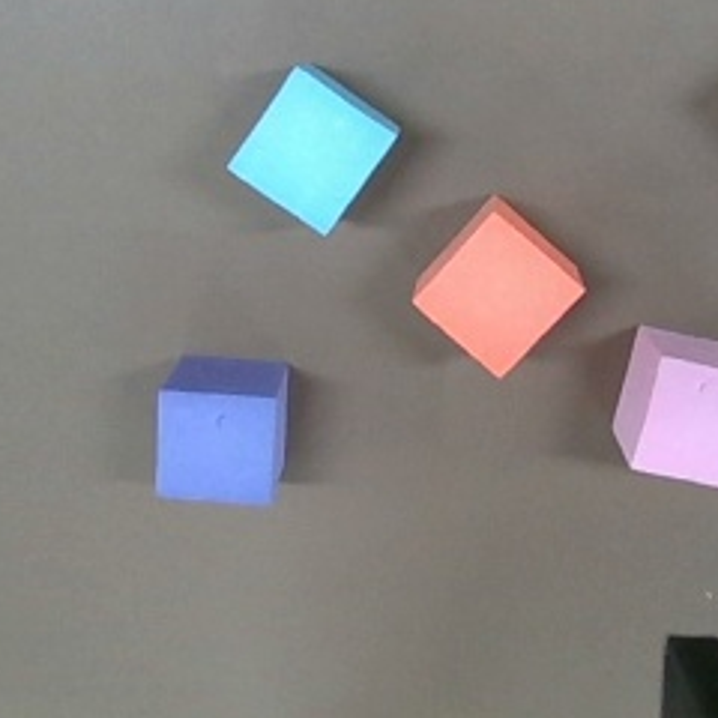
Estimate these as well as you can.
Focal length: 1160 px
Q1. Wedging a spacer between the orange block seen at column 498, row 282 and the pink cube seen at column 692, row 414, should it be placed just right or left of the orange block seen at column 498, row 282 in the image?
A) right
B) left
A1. A) right

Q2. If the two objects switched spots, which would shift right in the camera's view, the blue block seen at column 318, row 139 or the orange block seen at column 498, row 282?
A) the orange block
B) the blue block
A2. B) the blue block

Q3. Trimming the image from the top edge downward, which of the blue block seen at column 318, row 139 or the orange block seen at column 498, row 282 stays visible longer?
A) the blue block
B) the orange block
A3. B) the orange block

